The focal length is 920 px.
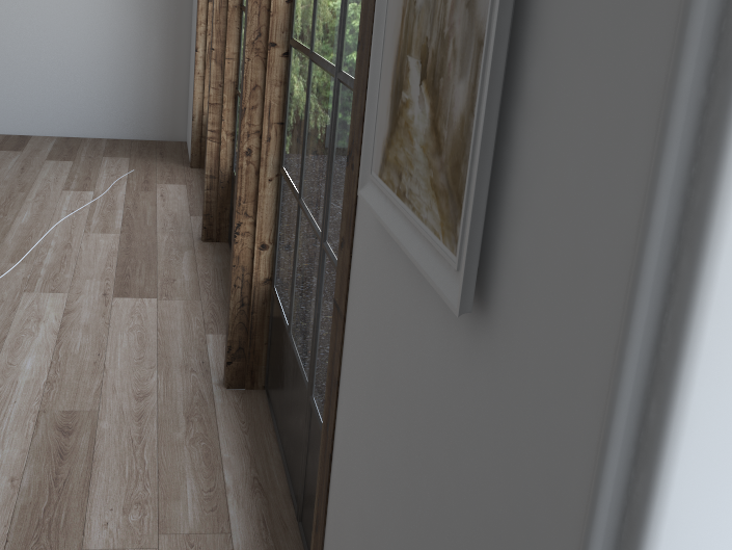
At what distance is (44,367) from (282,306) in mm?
1022

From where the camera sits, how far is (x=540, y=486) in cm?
74

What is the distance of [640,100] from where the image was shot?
23.6 inches

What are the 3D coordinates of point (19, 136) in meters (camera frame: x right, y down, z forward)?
(-2.79, -1.11, 7.11)

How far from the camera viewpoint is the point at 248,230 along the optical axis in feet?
10.5

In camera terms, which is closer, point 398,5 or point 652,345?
point 652,345

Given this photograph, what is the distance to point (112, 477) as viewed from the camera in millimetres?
2744

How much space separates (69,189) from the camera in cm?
575

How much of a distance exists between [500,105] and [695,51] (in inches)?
11.9

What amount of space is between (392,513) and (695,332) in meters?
0.66

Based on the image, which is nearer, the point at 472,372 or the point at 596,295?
the point at 596,295

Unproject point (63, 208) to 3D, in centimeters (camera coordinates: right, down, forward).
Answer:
(-181, -39, 534)

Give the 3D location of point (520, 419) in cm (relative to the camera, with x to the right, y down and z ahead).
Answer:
(13, 12, 78)

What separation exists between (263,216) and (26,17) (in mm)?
4725

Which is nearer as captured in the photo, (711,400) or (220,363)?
(711,400)

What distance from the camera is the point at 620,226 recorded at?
0.62 metres

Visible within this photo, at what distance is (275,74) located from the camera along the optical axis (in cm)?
302

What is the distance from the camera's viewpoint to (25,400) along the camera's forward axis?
3117 millimetres

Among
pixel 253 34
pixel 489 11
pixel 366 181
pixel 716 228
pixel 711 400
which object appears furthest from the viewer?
pixel 253 34

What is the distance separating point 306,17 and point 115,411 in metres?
1.48

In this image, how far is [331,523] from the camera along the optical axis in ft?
4.93

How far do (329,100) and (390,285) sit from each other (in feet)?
4.10

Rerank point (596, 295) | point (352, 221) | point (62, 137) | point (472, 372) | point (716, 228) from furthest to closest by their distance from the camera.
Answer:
point (62, 137) > point (352, 221) > point (472, 372) > point (596, 295) > point (716, 228)
